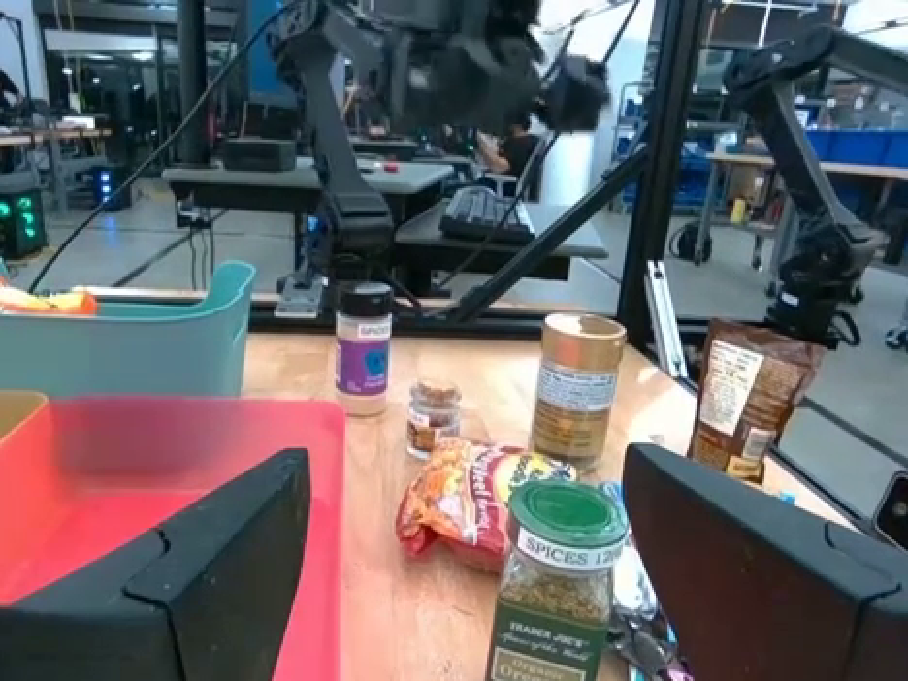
### Which object has the greater depth, the purple label at (x=357, y=356) or the spice jar at (x=565, y=522)?
A) the spice jar B) the purple label
B) the purple label

### check: width of the purple label at (x=357, y=356) < 3 in?
A) Yes B) No
A) Yes

